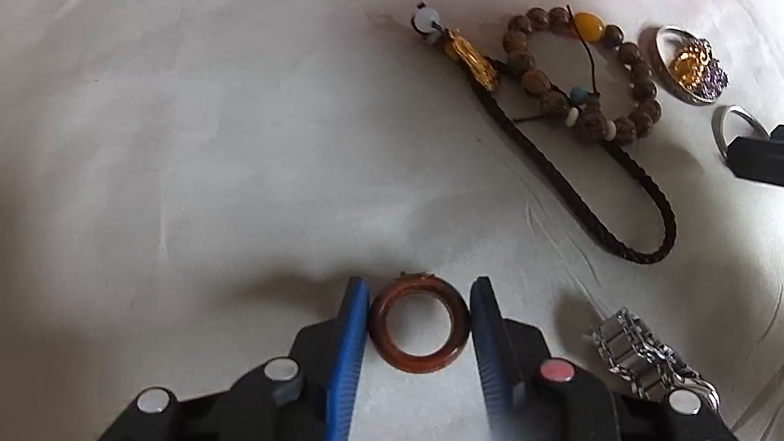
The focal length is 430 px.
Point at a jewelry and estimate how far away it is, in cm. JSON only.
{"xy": [407, 285], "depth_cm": 11.9}
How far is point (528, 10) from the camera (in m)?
0.19
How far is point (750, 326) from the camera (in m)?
0.14
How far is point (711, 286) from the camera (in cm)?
14.5
